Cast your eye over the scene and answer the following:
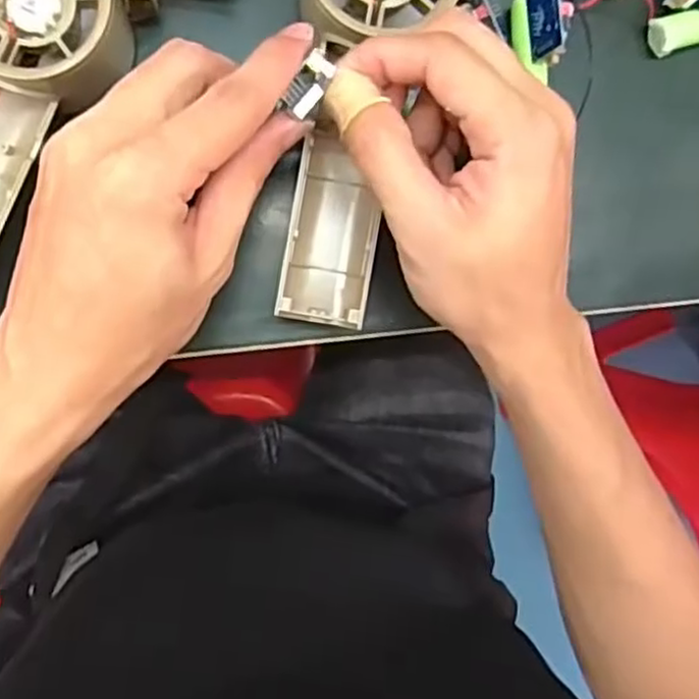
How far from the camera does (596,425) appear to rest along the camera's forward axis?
286mm

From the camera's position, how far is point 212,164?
217 mm

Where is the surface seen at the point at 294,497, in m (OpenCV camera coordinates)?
(-0.036, 0.093, 0.473)

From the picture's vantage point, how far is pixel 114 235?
206mm

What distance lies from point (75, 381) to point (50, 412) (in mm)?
14

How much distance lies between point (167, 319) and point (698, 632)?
0.266m

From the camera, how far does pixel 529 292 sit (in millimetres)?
252

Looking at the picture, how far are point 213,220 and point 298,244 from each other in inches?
2.03

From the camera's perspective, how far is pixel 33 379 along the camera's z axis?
229 millimetres

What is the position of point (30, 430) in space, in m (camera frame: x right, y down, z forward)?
(-0.102, 0.025, 0.233)

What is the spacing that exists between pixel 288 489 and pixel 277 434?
3.9cm

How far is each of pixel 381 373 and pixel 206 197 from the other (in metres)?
0.292

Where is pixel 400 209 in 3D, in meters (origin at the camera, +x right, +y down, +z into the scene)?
(0.016, -0.045, 0.234)

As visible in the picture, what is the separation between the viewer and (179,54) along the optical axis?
0.223m

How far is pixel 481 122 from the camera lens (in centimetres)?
23.0

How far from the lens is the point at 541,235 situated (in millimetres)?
242

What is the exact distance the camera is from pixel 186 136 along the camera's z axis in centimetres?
20.8
